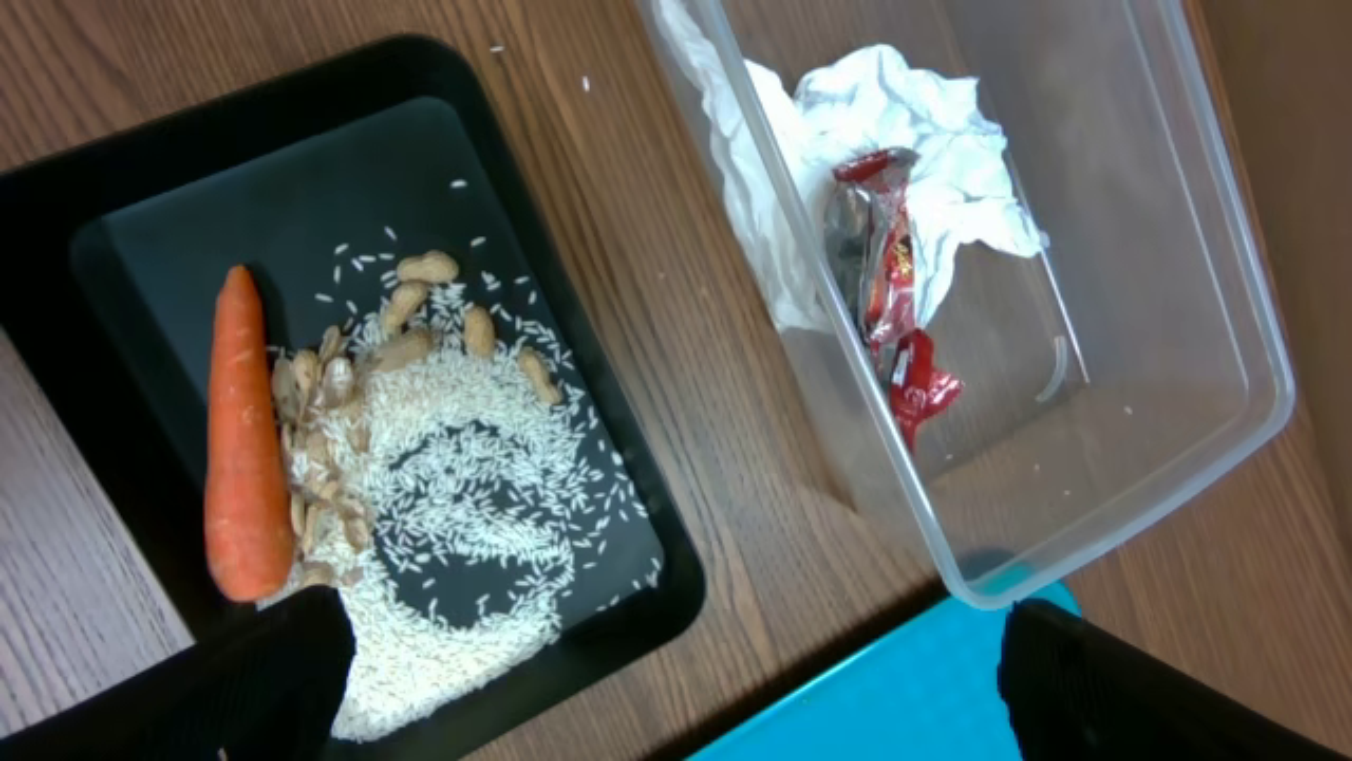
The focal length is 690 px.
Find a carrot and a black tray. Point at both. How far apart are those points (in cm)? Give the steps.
Carrot: pixel (250, 542), depth: about 26.9 cm
Black tray: pixel (106, 208), depth: about 27.3 cm
Offset across the image: about 14.6 cm
Depth offset = 27.3 - 26.9 = 0.4 cm
Distance = sqrt(offset across the image^2 + depth offset^2) = sqrt(14.6^2 + 0.4^2) = 14.6 cm
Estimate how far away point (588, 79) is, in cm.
32.0
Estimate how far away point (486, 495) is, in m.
0.32
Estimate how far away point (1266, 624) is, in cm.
43.7
